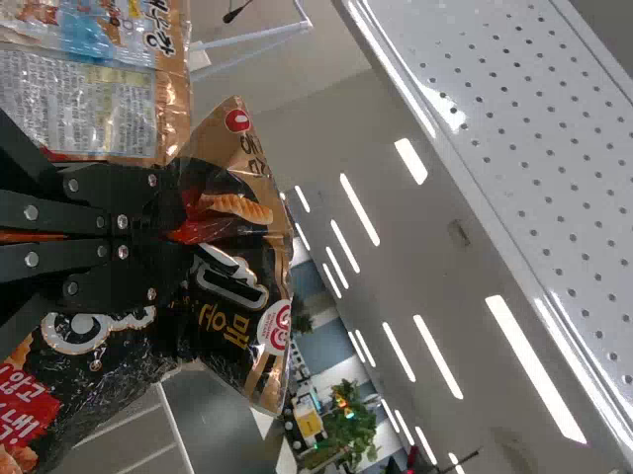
1. distance camera the spot at x=457, y=204
(a) 259 cm
(b) 29 cm
(c) 125 cm
(d) 60 cm
b
2. distance camera the spot at x=382, y=112
(a) 185 cm
(b) 290 cm
a
3. distance camera the spot at x=398, y=79
(a) 31 cm
(b) 58 cm
a
4. distance camera the spot at x=216, y=91
(a) 590 cm
(b) 293 cm
(c) 1189 cm
(d) 146 cm
d
